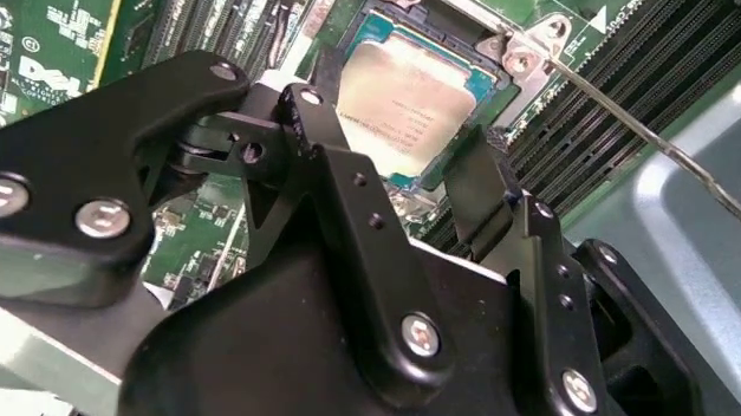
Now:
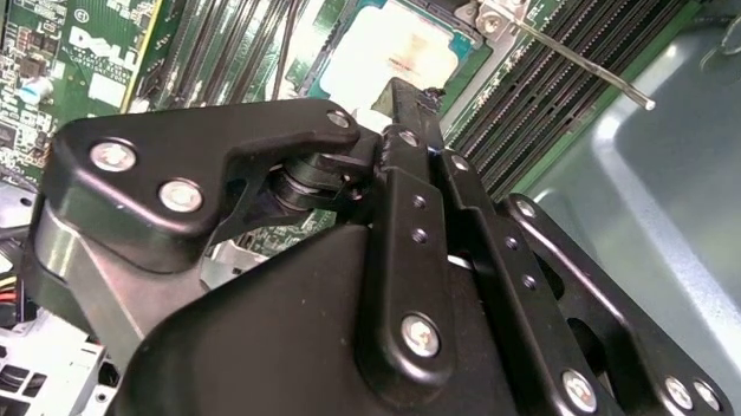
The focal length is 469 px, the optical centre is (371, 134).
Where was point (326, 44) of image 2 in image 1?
hidden
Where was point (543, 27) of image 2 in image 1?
[583, 64]
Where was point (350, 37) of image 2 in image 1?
[348, 75]
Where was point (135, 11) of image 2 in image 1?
[93, 39]
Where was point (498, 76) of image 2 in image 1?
[525, 118]
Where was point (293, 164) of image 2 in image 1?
on the gripper
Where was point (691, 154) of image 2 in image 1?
out of view
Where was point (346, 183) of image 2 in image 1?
moved
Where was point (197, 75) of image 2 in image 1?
hidden
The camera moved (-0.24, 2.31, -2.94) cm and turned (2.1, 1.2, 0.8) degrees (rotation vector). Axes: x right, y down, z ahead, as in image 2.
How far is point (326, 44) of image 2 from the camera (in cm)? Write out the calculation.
In image 1: hidden, so can't triangulate
Estimated depth ≈ 18.0 cm
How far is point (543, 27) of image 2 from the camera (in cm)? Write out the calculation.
In image 1: (583, 64)
Lens distortion: small
Without the rotation = (583, 64) rotated by (-2.1, -1.2, -0.8) degrees = (569, 79)
Parallax in y = 79 − 27 = 52 px
Pixels from centre = 79 − 134 = -55 px
Depth = (focal length × move down − pixels from centre × move ahead) / parallax = (469 × 2.31 − (-55) × (-2.94)) / 52 = (1083.39 − 161.7) / 52 = 921.69 / 52 = 17.7 cm
